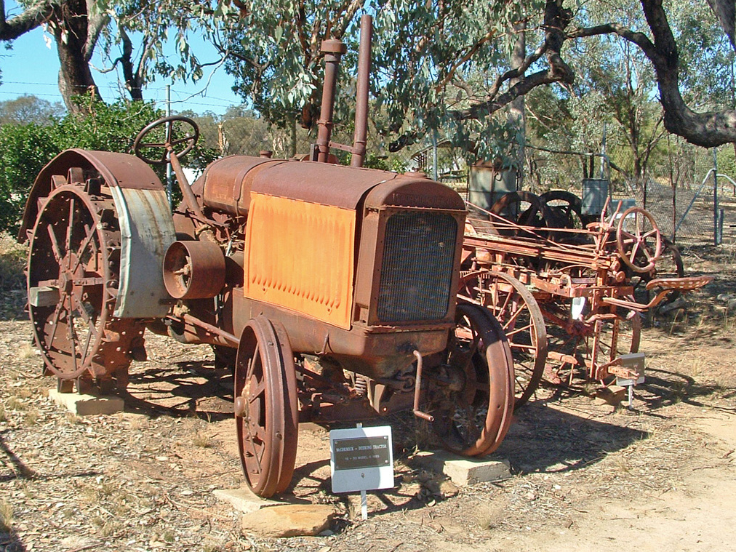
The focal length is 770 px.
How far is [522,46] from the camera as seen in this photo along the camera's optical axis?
15400 millimetres

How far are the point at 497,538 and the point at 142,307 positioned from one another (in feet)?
8.82

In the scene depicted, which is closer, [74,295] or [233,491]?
[233,491]

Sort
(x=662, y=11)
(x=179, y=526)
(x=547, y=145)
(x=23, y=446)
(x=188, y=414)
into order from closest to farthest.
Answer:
(x=179, y=526) < (x=23, y=446) < (x=188, y=414) < (x=662, y=11) < (x=547, y=145)

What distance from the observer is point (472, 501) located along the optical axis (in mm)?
4520

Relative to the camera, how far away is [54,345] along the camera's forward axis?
5975 millimetres

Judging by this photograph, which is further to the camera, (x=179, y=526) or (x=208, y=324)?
(x=208, y=324)

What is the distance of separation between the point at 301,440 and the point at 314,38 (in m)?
4.57

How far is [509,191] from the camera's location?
10.9 m

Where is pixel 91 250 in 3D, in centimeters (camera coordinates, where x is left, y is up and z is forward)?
(203, 19, 566)

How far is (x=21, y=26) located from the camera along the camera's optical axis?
1108 centimetres

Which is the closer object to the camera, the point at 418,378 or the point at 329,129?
the point at 418,378

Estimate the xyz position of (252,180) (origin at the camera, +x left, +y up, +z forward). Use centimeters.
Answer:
(77, 64, 512)

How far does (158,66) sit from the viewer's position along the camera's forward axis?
8.48 m

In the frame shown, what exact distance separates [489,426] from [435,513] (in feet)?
2.14

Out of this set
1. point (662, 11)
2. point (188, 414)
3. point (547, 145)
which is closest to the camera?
point (188, 414)

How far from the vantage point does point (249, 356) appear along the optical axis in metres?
4.49

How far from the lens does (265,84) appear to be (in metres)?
10.1

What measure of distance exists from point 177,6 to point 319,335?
4894 mm

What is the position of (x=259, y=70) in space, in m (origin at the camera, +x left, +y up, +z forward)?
(1.17, 2.21, 8.34)

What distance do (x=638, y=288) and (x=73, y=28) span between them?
31.9 feet

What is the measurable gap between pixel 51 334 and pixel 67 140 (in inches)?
171

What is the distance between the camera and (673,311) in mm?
10252
